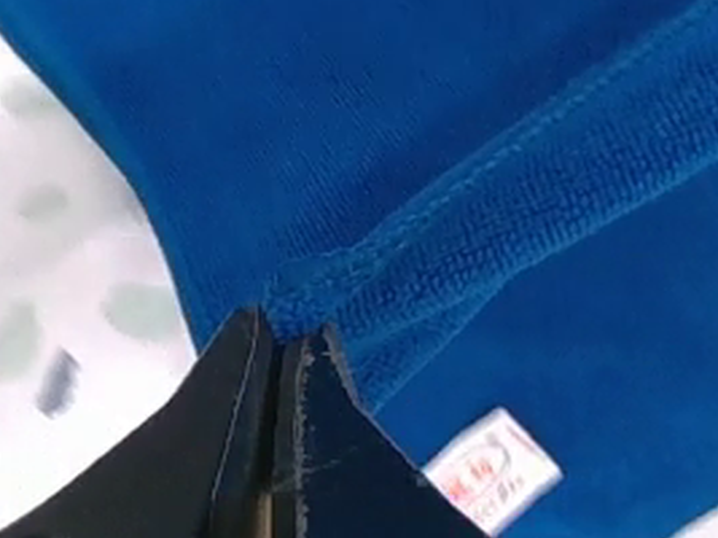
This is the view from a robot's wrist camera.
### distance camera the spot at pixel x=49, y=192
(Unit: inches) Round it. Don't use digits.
Nine inches.

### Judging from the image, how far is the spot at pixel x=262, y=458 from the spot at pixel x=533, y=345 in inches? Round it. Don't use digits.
Seven inches.

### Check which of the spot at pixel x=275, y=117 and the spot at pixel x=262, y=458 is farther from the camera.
The spot at pixel x=275, y=117.

